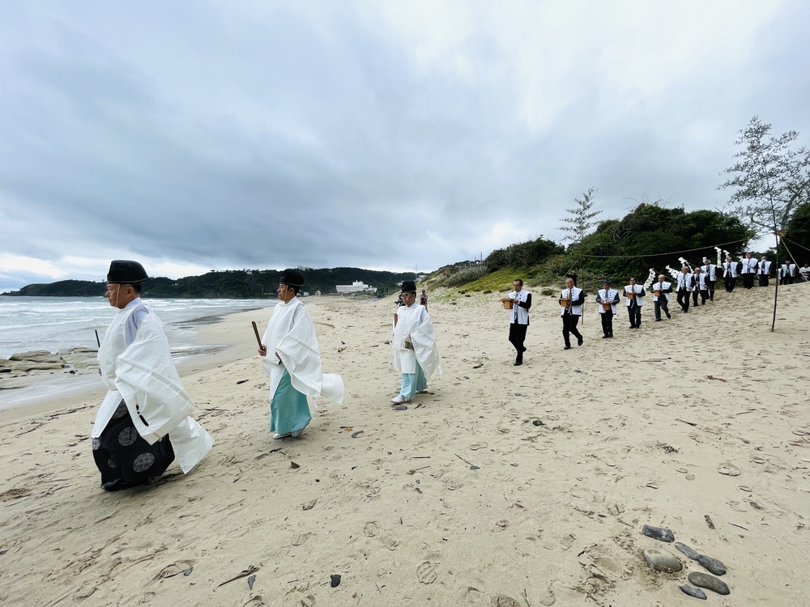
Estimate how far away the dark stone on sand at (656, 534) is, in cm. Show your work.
Endpoints: (641, 530), (674, 536)
Physical span ≈ 24.5 cm
Span in pixels = √((674 - 641)² + (536 - 530)²) = 34 px
Focal length ≈ 340 px
Depth = focal length × physical span / span in pixels = 340 × 24.5 / 34 = 245.0 cm
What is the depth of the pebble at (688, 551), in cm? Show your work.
Endpoints: (675, 543), (698, 558)
Physical span ≈ 18.7 cm
Span in pixels = √((698 - 675)² + (558 - 543)²) = 27 px
Depth = focal length × physical span / span in pixels = 340 × 18.7 / 27 = 235.5 cm
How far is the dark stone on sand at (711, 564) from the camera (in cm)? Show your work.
Endpoints: (696, 558), (726, 572)
Physical span ≈ 21.5 cm
Span in pixels = √((726 - 696)² + (572 - 558)²) = 33 px
Depth = focal length × physical span / span in pixels = 340 × 21.5 / 33 = 221.5 cm
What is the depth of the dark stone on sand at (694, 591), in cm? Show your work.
Endpoints: (678, 586), (706, 596)
Physical span ≈ 17.8 cm
Span in pixels = √((706 - 678)² + (596 - 586)²) = 30 px
Depth = focal length × physical span / span in pixels = 340 × 17.8 / 30 = 201.7 cm
